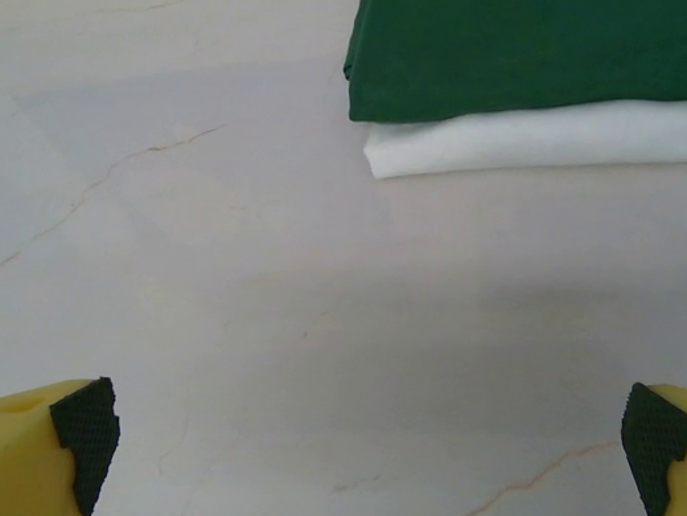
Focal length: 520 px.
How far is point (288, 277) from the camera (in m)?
0.239
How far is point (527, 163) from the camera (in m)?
0.248
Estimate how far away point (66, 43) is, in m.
0.404
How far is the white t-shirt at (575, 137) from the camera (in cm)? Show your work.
Real size ≈ 2.7 cm
Opposite edges: (574, 107), (577, 165)
Size in pixels = sqrt((577 - 574)^2 + (165 - 107)^2) = 58 px
Depth = focal length * real size / size in pixels = 520 * 2.7 / 58 = 24.2 cm
